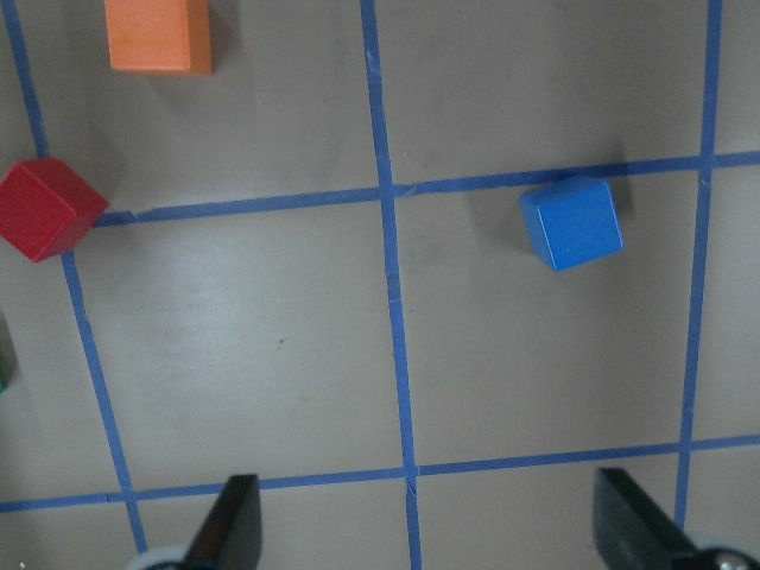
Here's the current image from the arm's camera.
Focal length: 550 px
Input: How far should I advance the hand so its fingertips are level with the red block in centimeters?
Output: 21.2
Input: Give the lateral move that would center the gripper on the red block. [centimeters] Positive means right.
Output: -23.2
